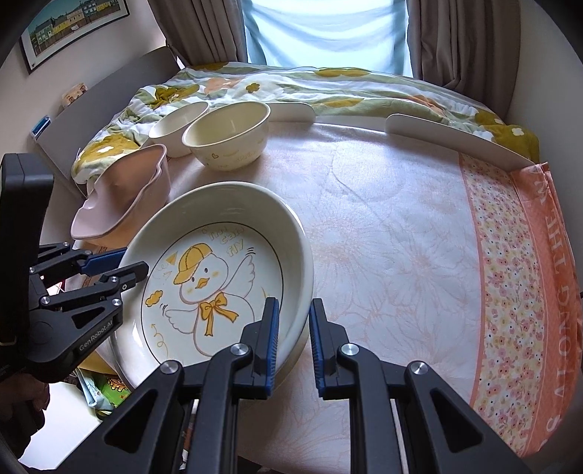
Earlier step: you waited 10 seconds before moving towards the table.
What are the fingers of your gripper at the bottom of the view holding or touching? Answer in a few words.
The rim of a round plate
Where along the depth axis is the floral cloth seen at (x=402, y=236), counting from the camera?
Roughly 197 mm.
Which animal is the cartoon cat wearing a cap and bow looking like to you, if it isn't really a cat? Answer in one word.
Duck
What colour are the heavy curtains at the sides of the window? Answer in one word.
Grey
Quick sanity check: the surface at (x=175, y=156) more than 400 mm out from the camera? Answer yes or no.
No.
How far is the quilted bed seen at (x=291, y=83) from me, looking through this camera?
Roughly 794 mm.
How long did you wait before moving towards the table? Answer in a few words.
10 seconds
